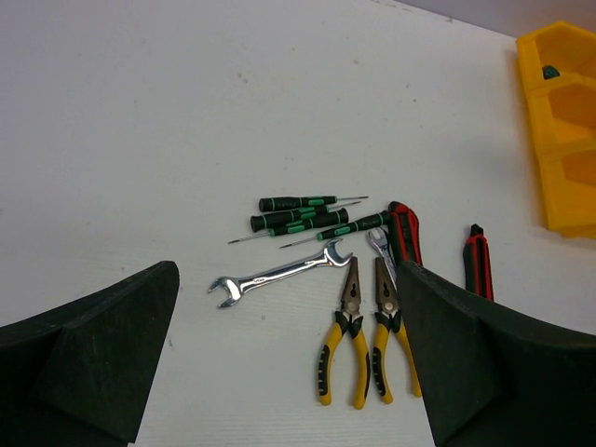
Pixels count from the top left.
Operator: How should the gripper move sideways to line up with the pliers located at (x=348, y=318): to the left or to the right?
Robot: Right
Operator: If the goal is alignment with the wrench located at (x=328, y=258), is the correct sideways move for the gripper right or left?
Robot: Right
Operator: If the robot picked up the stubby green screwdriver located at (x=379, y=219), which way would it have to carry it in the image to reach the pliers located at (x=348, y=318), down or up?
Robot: Down
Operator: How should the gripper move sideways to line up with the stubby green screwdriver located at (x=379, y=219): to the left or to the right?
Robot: Right
